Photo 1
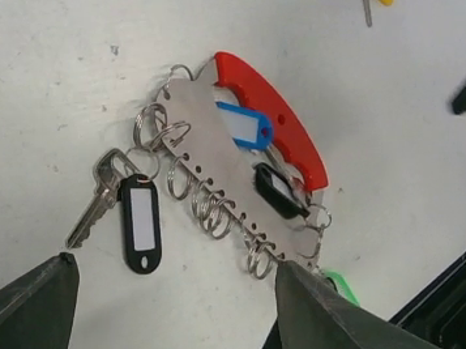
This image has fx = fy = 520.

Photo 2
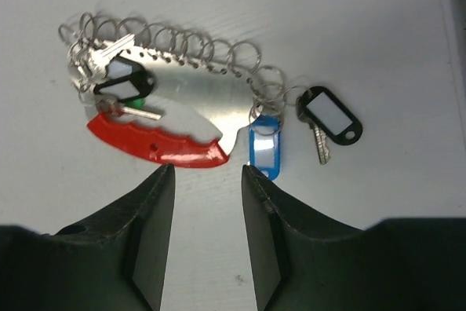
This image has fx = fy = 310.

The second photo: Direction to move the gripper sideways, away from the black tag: left.
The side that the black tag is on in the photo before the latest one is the left.
